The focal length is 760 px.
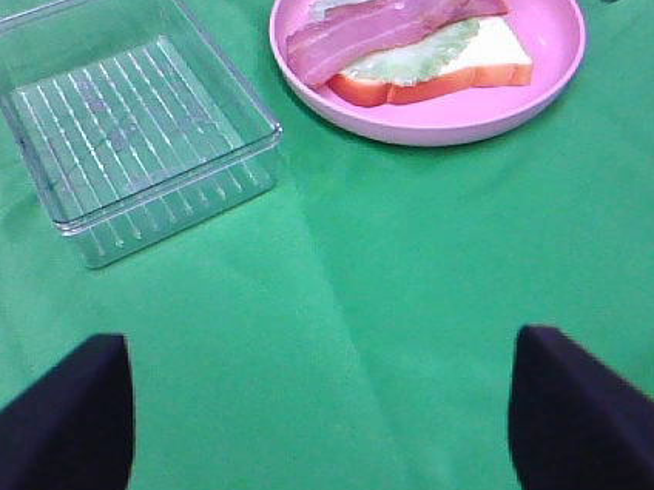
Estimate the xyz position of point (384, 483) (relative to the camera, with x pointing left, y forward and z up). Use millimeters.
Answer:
(-26, 358, -108)

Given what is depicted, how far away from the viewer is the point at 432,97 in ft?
1.628

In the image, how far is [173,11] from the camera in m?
0.510

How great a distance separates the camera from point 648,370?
0.388m

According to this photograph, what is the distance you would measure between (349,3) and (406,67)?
0.074 metres

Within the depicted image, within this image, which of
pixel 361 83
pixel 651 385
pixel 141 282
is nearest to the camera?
pixel 651 385

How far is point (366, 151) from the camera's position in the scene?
0.478 meters

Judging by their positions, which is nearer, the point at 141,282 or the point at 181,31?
the point at 141,282

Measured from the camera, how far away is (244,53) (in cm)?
53.6

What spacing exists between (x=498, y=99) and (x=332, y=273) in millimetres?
173

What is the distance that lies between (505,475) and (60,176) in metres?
0.308

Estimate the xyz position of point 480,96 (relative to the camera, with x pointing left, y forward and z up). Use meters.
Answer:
(-0.102, 0.499, 0.098)

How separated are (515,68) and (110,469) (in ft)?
1.438

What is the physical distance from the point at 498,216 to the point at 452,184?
0.035 meters

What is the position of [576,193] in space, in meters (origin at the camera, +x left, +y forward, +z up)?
(-0.148, 0.455, 0.031)

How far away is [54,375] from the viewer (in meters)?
0.102

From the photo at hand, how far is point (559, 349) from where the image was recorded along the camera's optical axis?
0.109 meters

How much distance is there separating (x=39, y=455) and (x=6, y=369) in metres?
0.338

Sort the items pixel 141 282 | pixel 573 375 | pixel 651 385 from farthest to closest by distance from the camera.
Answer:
1. pixel 141 282
2. pixel 651 385
3. pixel 573 375

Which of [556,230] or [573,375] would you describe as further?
[556,230]

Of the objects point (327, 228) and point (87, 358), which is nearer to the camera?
point (87, 358)

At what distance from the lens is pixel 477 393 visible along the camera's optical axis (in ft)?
1.254

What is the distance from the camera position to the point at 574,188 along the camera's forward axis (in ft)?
1.499
